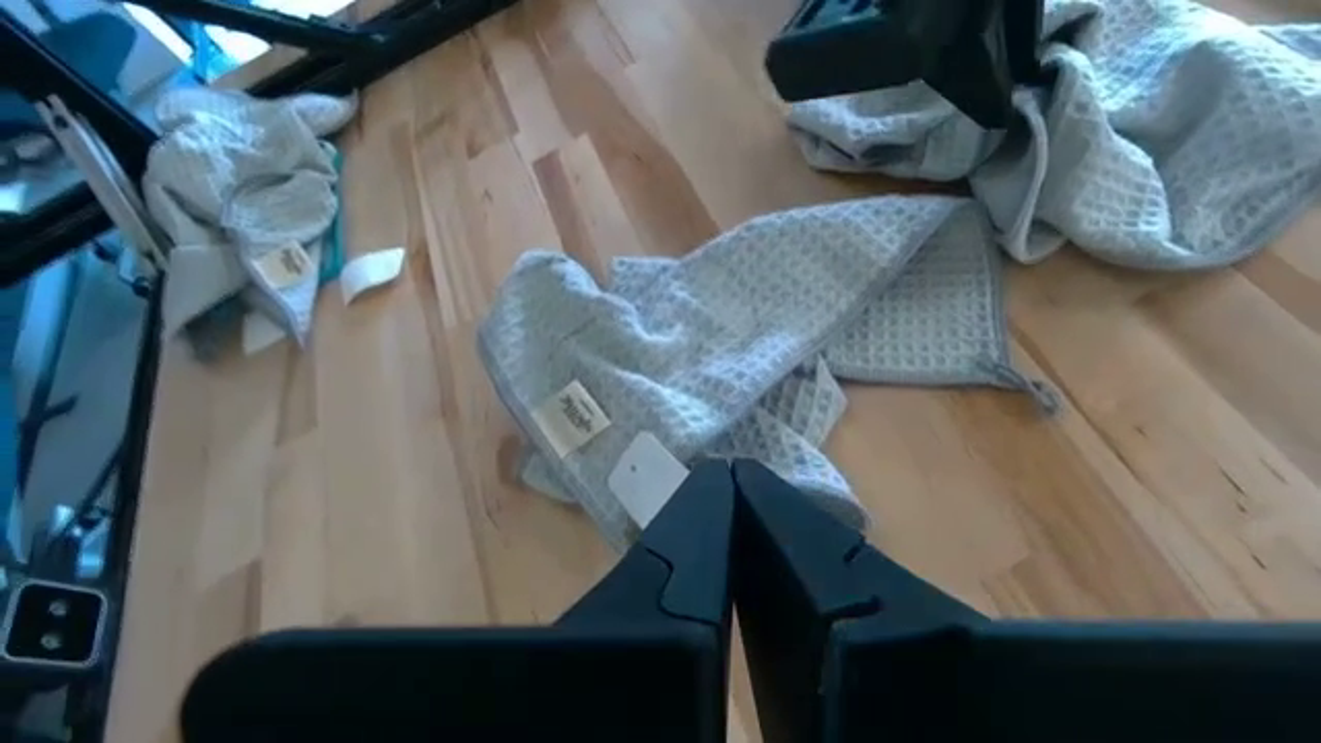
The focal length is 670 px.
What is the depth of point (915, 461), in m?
0.283
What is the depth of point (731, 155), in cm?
41.1
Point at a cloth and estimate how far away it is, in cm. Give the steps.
Pixel: (240, 176)
Edges: (149, 210), (333, 220)
Size in the image = √((333 − 149)² + (220 − 210)²) = 184 px
Real size ≈ 13.1 cm
Distance from the camera = focal length × real size ÷ size in the image = 670 × 13.1 ÷ 184 = 47.7 cm
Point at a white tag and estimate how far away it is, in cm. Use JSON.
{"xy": [649, 473], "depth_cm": 27.5}
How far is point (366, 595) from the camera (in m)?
0.334
